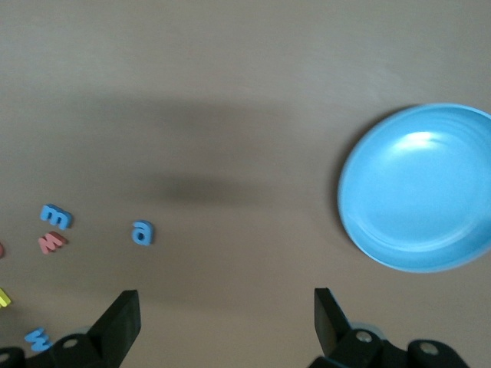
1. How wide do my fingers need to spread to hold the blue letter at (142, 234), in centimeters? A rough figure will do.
3 centimetres.
